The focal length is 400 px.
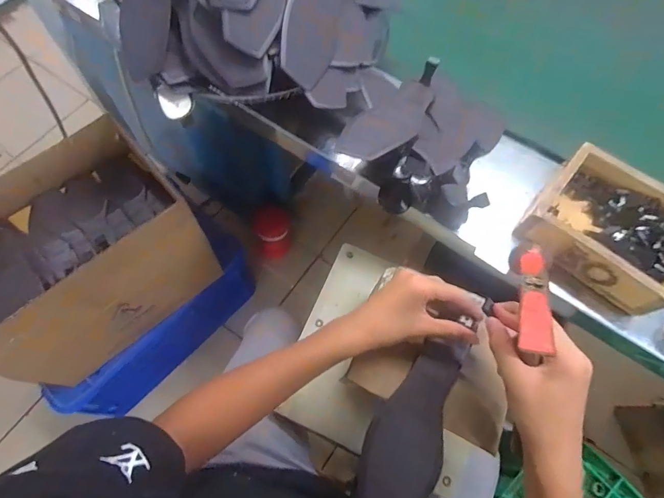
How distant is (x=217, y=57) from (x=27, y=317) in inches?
20.85

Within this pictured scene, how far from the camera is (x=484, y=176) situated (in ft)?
2.138

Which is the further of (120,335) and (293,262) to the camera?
(293,262)

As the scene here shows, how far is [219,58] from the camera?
1.658 ft

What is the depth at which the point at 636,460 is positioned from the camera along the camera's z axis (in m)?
1.181

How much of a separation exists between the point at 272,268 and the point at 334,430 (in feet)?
2.558

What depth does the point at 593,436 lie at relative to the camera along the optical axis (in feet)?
4.175

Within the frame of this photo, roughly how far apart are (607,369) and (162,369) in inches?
52.31

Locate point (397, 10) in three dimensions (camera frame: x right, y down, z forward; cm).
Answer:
(16.7, -61.6, 104.8)

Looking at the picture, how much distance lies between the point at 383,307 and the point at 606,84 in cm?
94.0

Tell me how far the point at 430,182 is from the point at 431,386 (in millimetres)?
255

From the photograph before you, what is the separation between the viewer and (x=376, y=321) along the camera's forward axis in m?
0.423

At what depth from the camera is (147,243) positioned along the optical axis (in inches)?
29.70

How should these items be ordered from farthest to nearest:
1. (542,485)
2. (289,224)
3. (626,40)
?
(289,224) > (626,40) > (542,485)

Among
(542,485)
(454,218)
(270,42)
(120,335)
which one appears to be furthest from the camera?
(120,335)

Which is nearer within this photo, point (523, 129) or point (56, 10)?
point (56, 10)

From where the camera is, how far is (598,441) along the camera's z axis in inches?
49.65

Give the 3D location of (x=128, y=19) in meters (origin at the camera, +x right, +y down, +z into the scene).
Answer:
(-0.302, -0.340, 0.568)

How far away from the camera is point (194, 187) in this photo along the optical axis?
1109 millimetres

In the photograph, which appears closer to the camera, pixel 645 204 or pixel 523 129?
pixel 645 204

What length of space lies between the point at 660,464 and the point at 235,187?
136.5 cm

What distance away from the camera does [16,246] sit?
2.360 ft

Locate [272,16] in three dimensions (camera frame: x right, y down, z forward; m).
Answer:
(-0.076, -0.291, 0.496)
